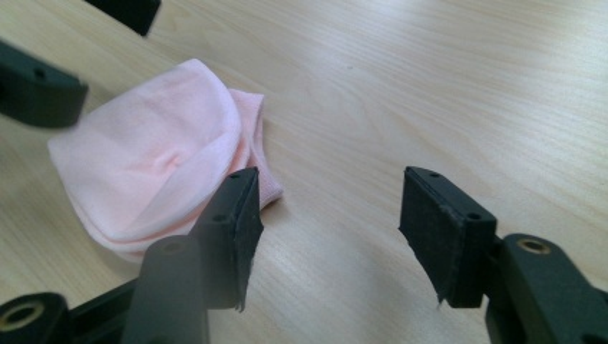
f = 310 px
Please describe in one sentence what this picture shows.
The picture shows a folded pale pink cloth lying on a light wood-grain surface, with dark gripper fingers visible at the edges of the view.
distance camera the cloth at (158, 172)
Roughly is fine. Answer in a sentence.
I'd say 14 cm.
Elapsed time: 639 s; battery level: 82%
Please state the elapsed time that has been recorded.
The recorded elapsed time is 639 s.
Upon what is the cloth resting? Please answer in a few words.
On a light wood-grain surface
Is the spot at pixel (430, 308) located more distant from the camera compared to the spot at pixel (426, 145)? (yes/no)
No
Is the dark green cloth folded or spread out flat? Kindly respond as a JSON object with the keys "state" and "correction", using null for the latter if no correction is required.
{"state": "folded", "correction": "The cloth is pale pink, not dark green."}
